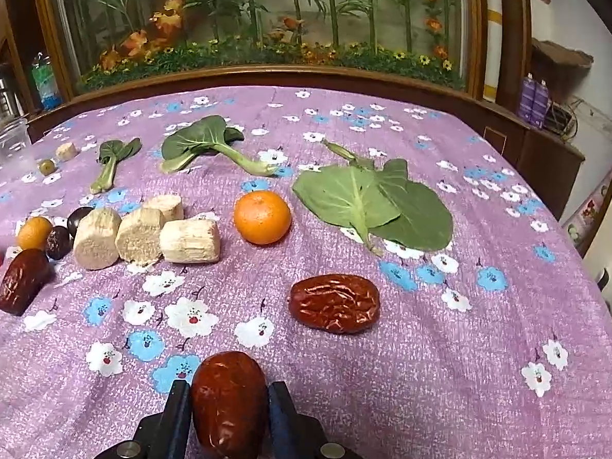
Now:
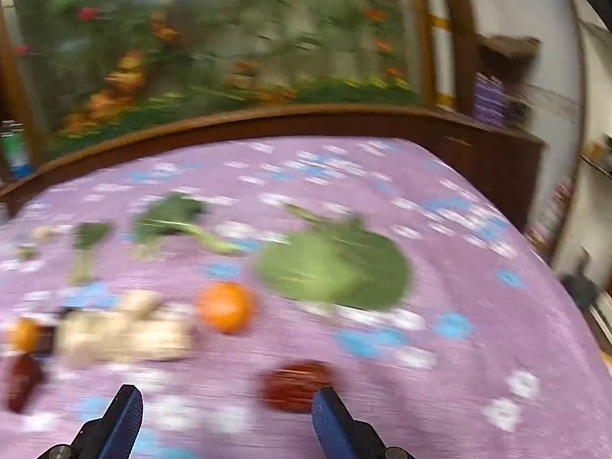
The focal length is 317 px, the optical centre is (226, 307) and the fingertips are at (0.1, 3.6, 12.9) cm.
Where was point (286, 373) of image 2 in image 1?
[326, 283]
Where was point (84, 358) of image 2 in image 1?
[97, 258]
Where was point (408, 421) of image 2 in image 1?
[447, 360]
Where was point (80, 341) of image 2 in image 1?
[94, 239]
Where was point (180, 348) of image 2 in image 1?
[205, 250]
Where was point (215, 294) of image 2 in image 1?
[247, 202]
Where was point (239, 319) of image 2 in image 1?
[272, 230]
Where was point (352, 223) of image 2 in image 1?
[392, 167]
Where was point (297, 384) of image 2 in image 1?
[338, 296]
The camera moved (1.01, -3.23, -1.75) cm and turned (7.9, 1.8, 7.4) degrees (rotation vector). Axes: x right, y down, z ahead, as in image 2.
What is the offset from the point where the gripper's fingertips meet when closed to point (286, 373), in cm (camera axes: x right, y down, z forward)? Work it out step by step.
Same point in image 1: (326, 283)
Lens distortion: small
Corrected for the turn = (326, 283) rotated by (-7.9, -1.8, -7.4) degrees = (314, 315)
Parallax in y = 315 - 373 = -58 px
Pixels from centre = 315 - 307 = 8 px
Depth = (focal length × move down - pixels from centre × move ahead) / parallax = (317 × (-3.23) - 8 × (-1.75)) / (-58) = (-1023.91 - (-14)) / (-58) = -1009.91 / (-58) = 17.4 cm
Right of the camera = (x - centre x) × depth / focal length = (286 - 226) × 17.4 / 317 = 3.3 cm
Down from the camera = (y - centre y) × depth / focal length = (373 - 307) × 17.4 / 317 = 3.6 cm
Offset = (right, down, depth) - fingertips = (3.3, 3.6, 17.4) - (0.1, 3.6, 12.9) = (3.2, 0.0, 4.5) cm
Would the fingertips close on that exact spot? no
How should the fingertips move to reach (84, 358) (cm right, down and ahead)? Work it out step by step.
Same point in image 1: (97, 258)
Lens distortion: too large to triangulate
Depth ≈ 21.0 cm
Right of the camera ≈ -10.2 cm
Down from the camera ≈ 3.6 cm
Offset = (right, down, depth) - fingertips = (-10.2, 3.6, 21.0) - (0.1, 3.6, 12.9) = (-10.3, 0.0, 8.1) cm
Would the fingertips close on that exact spot? no
